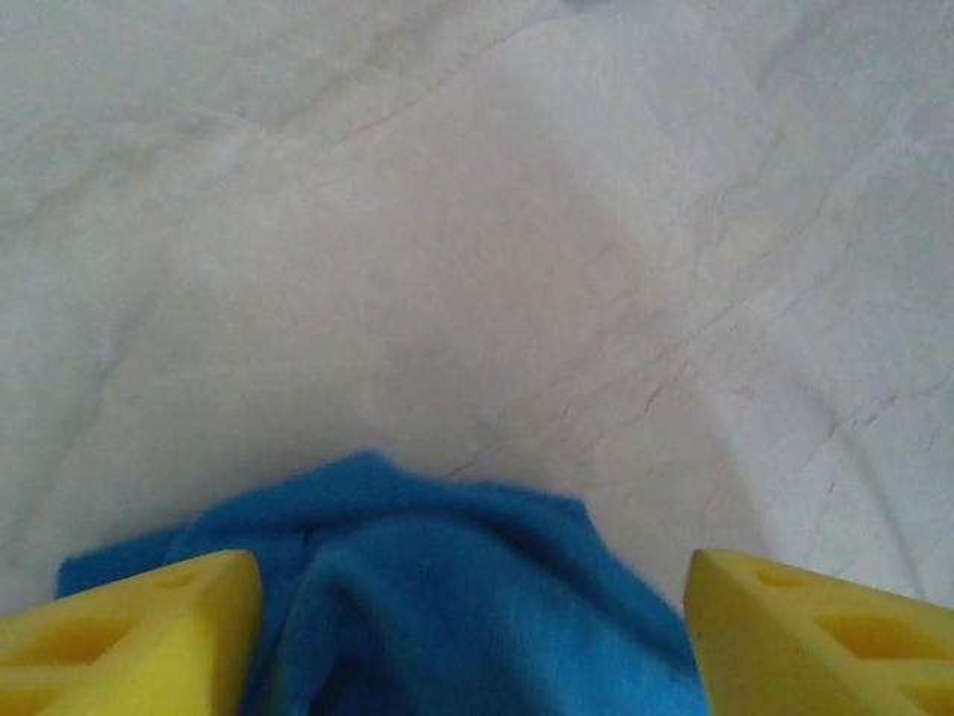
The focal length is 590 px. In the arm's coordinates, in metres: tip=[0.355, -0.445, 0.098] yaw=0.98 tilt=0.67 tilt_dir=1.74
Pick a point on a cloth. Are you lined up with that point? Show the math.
Cloth: pixel (422, 595)
Spot straight below the gripper: (467, 577)
Offset right in the picture ≈ -0.007 m
Offset up in the picture ≈ -0.002 m
Picture right, in the arm's axes = (cos(yaw), sin(yaw)) = (cos(0.98), sin(0.98)) = (0.557, 0.830)
Picture up, in the arm's axes = (-sin(yaw), cos(yaw)) = (-0.830, 0.557)
Move = offset right × picture right + offset up × picture up = -0.007 × (0.557, 0.830) + (-0.002) × (-0.830, 0.557) = (-0.002, -0.007) m
Target = tip + move = (0.355, -0.445) + (-0.002, -0.007) = (0.353, -0.452) m
Length of the move = √((-0.002)² + (-0.007)²) = 0.007 m
Lined up (within 0.02 m)? 0.007 < 0.02, so yes
